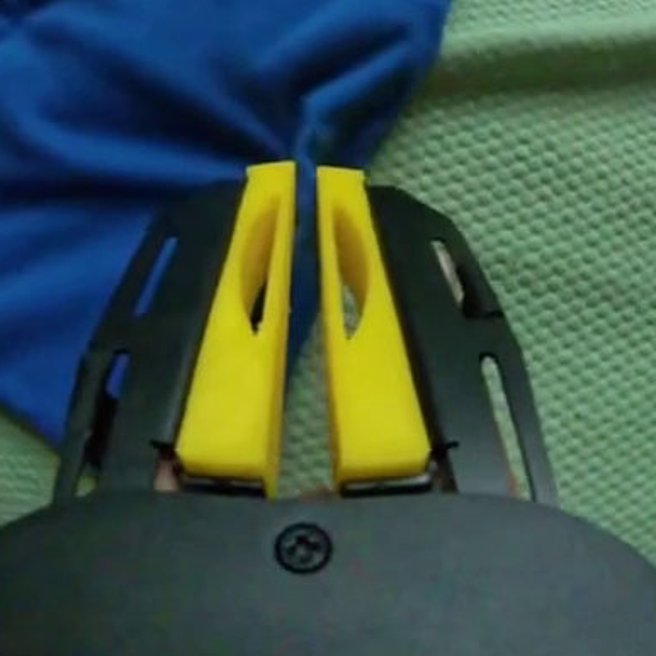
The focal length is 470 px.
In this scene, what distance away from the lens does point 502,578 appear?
0.052m

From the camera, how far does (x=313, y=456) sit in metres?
0.196

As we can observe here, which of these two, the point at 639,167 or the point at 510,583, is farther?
the point at 639,167

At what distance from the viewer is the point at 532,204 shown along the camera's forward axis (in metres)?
0.190

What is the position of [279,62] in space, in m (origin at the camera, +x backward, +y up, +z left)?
(-0.161, 0.101, 0.019)

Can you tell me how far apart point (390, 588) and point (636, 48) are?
242 mm

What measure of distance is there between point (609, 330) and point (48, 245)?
0.248 m

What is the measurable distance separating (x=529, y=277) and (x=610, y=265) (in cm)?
4.1

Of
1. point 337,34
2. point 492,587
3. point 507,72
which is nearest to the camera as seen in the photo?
point 492,587

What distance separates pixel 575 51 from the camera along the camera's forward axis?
0.173 m

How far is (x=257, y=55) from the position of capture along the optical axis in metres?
0.161

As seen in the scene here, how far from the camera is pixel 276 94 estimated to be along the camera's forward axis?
16.7cm

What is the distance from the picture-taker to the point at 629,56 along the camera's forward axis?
6.83 inches

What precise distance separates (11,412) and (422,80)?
241mm

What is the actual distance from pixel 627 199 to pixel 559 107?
0.177 ft

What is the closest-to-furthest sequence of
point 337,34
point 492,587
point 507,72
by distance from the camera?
point 492,587, point 337,34, point 507,72

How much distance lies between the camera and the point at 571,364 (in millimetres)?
197

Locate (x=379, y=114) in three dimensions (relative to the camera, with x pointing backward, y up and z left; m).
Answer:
(-0.178, 0.086, -0.022)

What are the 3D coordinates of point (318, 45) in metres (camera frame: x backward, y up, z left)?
(-0.159, 0.108, 0.004)

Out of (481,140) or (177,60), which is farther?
(481,140)

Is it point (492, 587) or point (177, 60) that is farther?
point (177, 60)

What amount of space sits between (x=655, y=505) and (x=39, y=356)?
28.9 centimetres

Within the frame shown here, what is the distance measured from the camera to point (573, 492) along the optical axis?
0.199m
